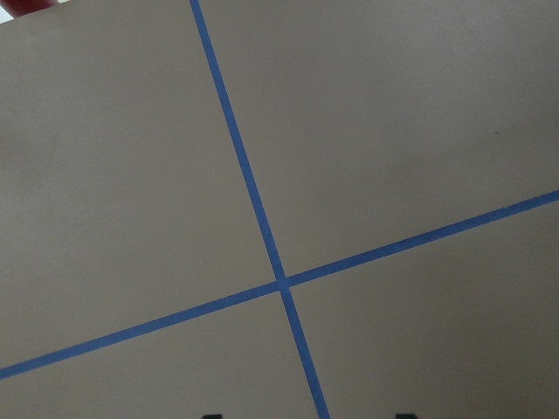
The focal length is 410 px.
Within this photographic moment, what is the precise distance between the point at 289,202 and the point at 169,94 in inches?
7.20

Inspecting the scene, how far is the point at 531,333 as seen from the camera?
1.234 feet

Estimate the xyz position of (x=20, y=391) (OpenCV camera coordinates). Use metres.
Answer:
(-0.255, 0.177, 0.396)

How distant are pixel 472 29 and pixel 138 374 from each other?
19.74 inches

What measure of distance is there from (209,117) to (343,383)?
0.303 metres

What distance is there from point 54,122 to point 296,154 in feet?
0.896

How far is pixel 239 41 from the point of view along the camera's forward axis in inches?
18.07

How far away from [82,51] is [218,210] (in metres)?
0.253

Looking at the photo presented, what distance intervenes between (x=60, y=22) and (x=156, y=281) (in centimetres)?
33.3

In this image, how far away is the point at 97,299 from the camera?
410 millimetres

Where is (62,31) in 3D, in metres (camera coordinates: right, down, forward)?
(-0.256, -0.212, 0.476)

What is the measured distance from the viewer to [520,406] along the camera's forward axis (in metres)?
0.364

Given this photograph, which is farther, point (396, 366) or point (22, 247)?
point (22, 247)

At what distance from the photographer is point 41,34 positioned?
0.478 meters

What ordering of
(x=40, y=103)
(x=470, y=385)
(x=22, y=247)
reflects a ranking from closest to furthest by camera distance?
1. (x=470, y=385)
2. (x=22, y=247)
3. (x=40, y=103)

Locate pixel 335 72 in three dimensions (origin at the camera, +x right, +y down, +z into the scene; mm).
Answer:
(61, -153, 444)

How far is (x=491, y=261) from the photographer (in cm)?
39.2

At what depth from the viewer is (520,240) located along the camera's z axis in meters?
0.394

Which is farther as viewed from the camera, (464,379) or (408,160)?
(408,160)

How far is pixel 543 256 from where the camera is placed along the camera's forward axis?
1.278ft

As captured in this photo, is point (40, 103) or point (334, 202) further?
point (40, 103)

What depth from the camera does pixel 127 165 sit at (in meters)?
0.437

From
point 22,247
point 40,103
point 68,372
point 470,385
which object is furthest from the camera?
point 40,103
